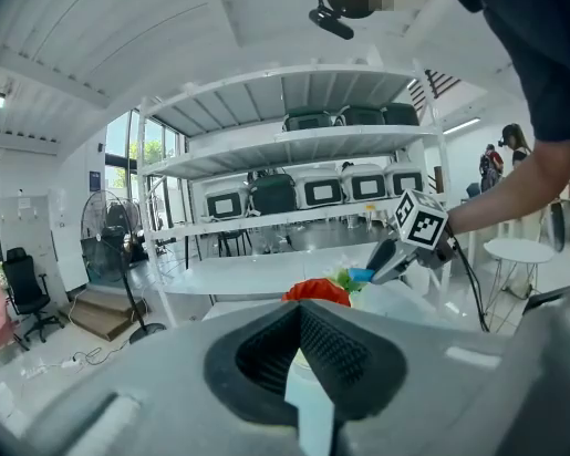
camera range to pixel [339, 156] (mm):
1286
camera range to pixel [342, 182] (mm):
993
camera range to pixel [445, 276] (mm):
802
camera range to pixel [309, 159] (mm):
1314
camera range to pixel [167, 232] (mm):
914
